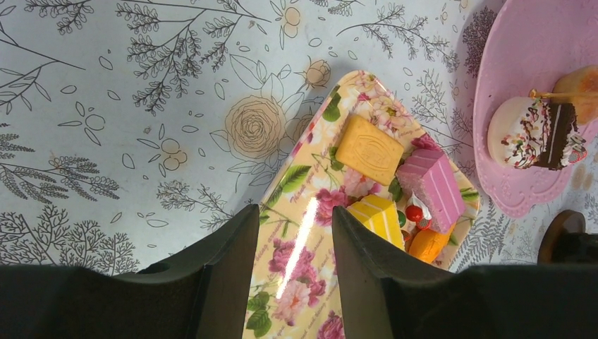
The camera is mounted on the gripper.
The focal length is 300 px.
If the camera panned left, would the pink cake's distance from the centre of the view grow?
Answer: Yes.
Which side of the frame, right or left, is free of the pink cake?
Answer: Left.
